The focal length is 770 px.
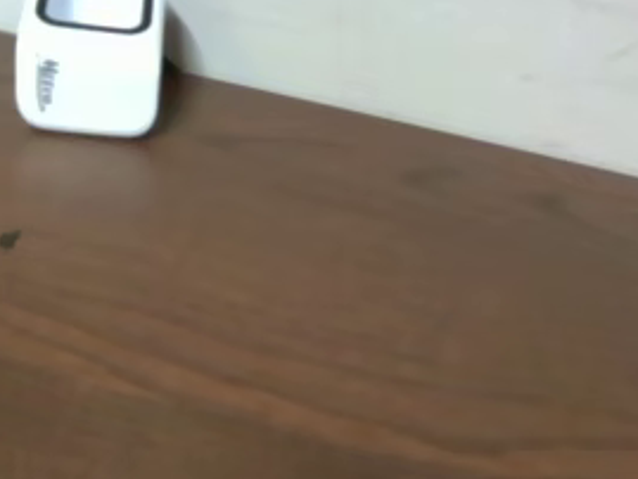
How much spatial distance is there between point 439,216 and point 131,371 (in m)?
0.24

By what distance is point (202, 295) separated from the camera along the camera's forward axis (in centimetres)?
37.7

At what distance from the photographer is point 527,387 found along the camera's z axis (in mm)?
363

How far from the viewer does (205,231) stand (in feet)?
1.40

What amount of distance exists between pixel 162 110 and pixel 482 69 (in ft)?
0.79

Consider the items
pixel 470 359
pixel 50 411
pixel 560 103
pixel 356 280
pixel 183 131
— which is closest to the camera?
pixel 50 411

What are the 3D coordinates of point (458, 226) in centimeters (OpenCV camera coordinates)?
(8.6, -0.8, 48.1)

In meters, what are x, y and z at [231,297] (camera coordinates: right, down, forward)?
(-0.044, 0.029, 0.379)

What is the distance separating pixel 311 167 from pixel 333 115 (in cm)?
9.5

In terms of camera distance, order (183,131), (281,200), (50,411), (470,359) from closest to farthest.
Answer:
(50,411)
(470,359)
(281,200)
(183,131)

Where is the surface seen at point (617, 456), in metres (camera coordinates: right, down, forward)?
(0.129, 0.094, 0.333)

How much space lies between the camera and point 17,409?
0.970 feet

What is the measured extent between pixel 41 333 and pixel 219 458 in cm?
10.2

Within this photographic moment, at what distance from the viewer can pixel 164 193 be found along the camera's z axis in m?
0.45

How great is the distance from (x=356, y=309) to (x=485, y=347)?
2.59 inches

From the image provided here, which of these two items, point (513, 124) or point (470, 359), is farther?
point (513, 124)

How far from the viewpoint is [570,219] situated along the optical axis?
51.8 centimetres

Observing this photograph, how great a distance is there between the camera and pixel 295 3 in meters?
0.58

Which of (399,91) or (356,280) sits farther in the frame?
(399,91)

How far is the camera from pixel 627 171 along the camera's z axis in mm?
609

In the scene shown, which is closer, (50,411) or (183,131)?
(50,411)

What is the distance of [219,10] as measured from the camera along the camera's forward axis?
0.59m

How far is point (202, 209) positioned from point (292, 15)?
8.47 inches
